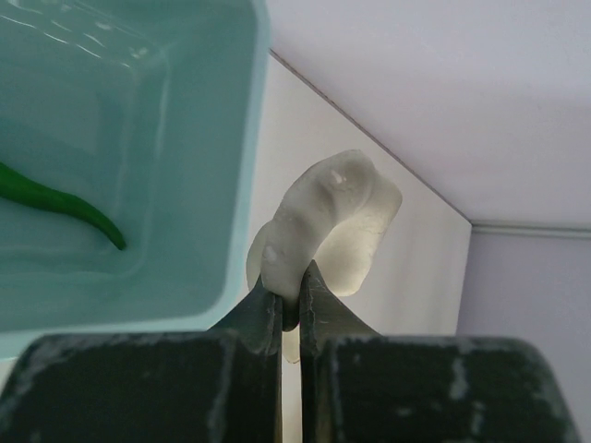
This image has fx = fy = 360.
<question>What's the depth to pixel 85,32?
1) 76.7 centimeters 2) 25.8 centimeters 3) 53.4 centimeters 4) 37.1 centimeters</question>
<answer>2) 25.8 centimeters</answer>
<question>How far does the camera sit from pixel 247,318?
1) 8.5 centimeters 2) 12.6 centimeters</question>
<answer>1) 8.5 centimeters</answer>
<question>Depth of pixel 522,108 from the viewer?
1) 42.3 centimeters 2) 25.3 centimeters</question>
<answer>1) 42.3 centimeters</answer>
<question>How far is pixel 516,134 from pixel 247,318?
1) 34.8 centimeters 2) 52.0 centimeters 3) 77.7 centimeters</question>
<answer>2) 52.0 centimeters</answer>
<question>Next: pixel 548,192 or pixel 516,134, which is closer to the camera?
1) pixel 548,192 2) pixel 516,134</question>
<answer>2) pixel 516,134</answer>
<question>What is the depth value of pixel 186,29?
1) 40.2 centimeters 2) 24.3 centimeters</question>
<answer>2) 24.3 centimeters</answer>
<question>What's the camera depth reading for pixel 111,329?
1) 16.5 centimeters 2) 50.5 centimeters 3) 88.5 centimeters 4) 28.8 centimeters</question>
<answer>1) 16.5 centimeters</answer>
